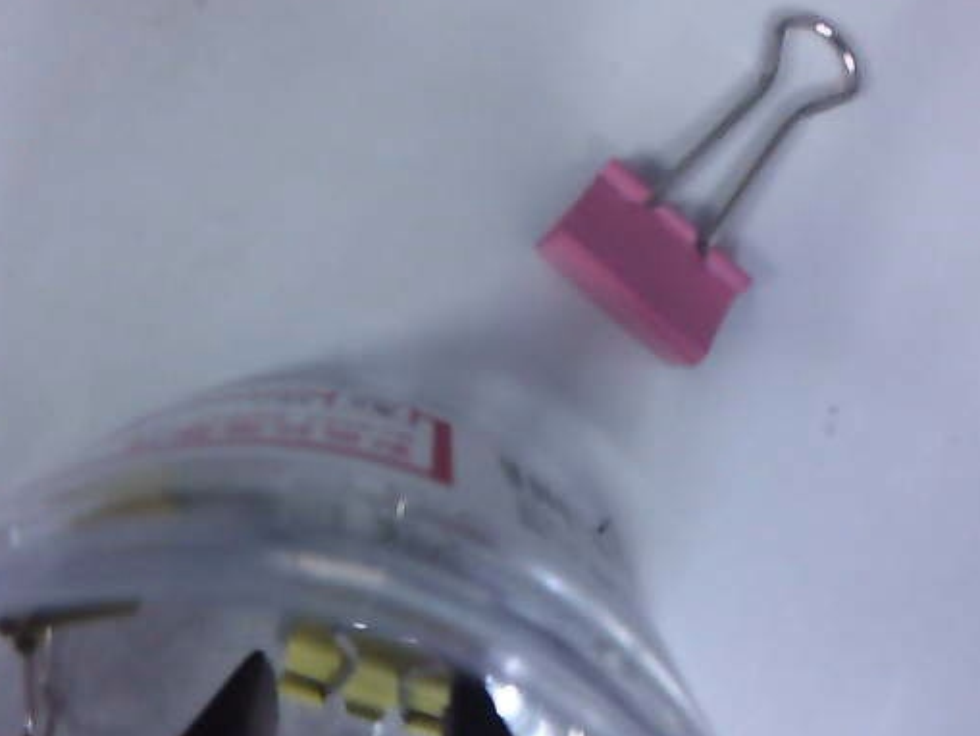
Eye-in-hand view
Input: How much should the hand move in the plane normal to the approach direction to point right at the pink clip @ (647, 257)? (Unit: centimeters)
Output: Right: 3.4 cm; up: 2.8 cm
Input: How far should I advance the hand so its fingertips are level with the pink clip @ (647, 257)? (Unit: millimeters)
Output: Around 42 mm
